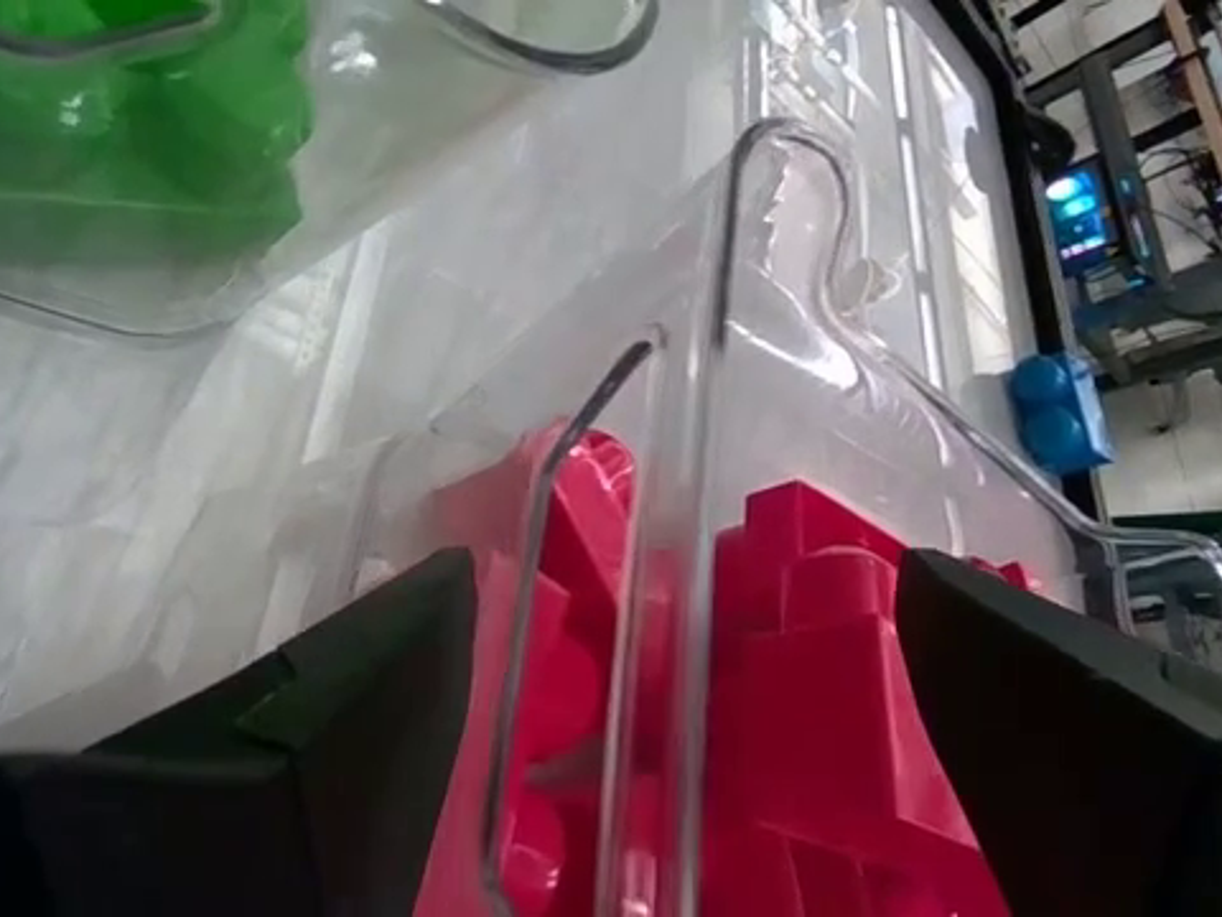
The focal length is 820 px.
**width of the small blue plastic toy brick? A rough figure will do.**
About 0.05 metres

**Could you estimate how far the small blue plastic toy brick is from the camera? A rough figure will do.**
About 0.47 metres

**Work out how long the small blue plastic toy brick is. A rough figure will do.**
About 0.07 metres

